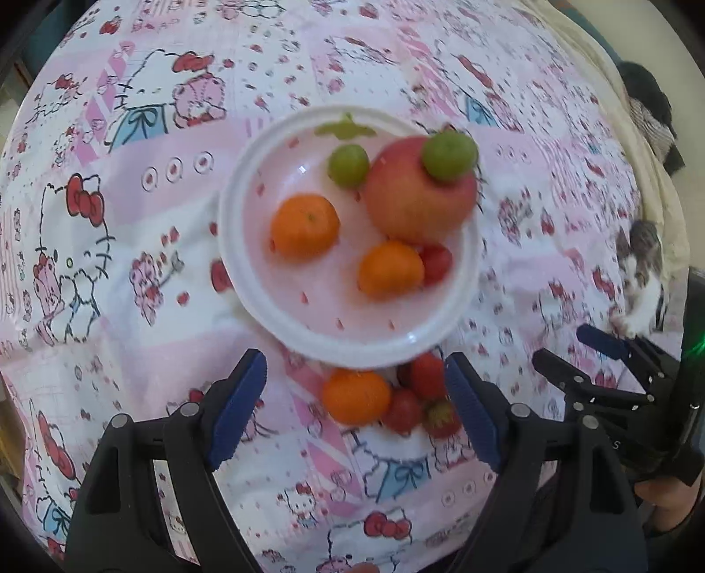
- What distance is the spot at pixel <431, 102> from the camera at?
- Around 208 mm.
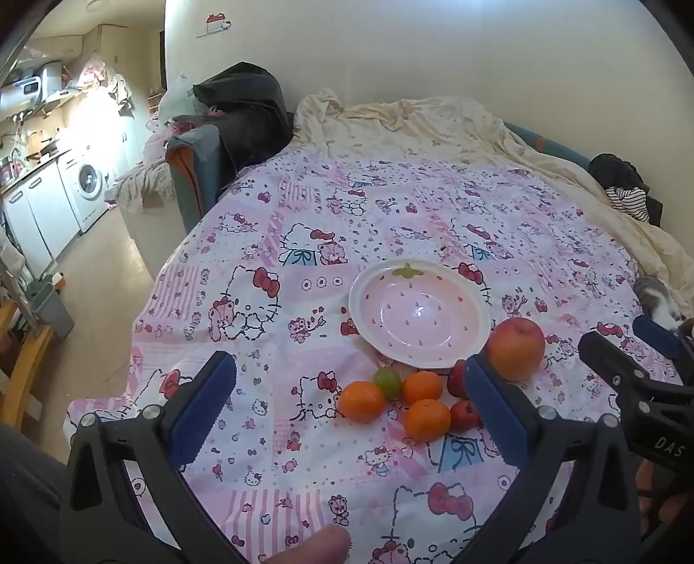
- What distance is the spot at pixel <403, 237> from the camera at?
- Around 488 mm.
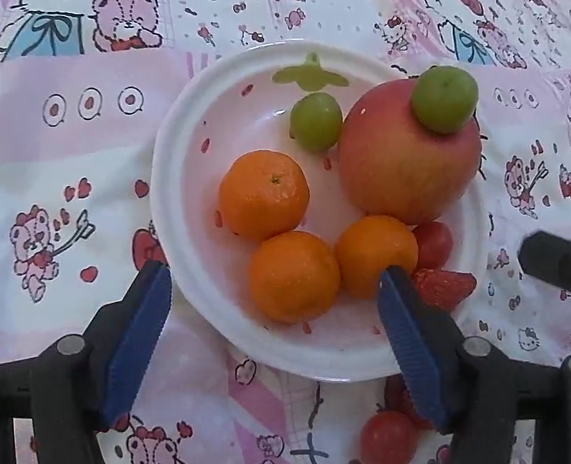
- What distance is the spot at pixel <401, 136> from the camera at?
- Around 168 mm.
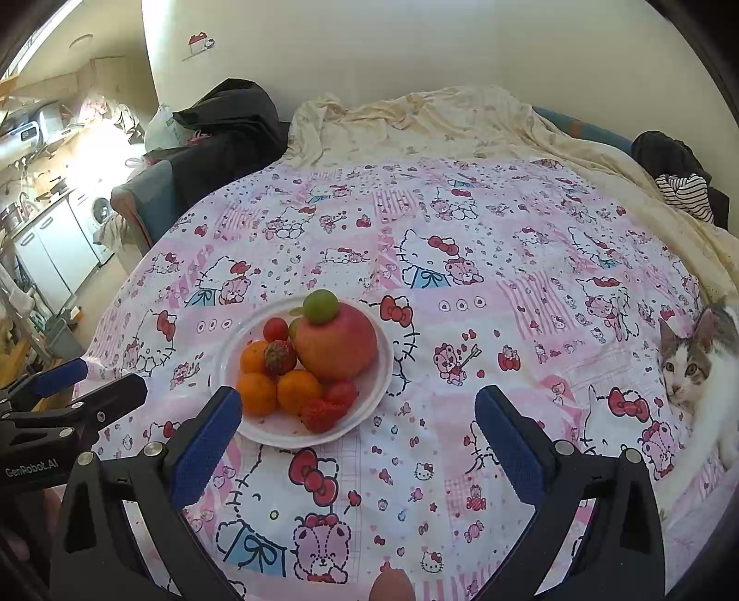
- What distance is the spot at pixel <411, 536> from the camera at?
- Around 159 mm.
